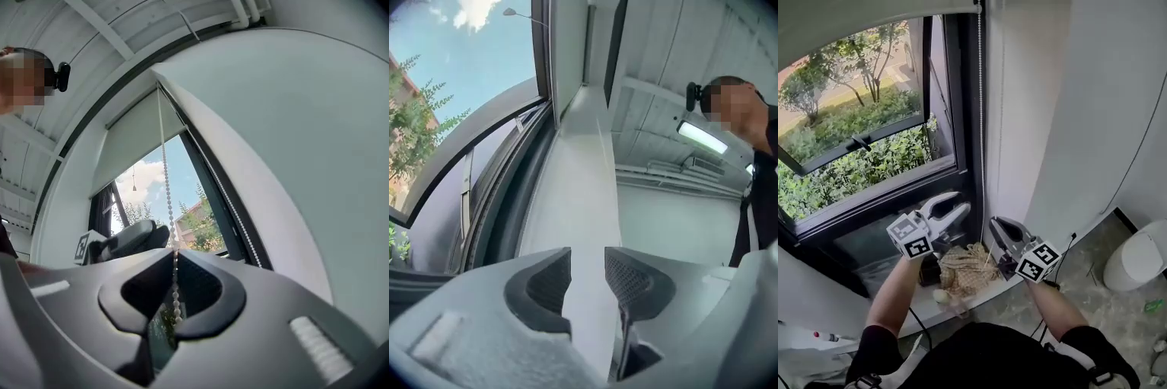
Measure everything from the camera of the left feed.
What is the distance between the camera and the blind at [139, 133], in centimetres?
65.8 cm
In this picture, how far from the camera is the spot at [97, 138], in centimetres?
82.8 cm
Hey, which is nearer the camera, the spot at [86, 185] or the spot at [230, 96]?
the spot at [230, 96]
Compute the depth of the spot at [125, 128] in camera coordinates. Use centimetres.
79.0 cm
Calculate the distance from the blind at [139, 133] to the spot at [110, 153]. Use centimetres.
29.6 cm
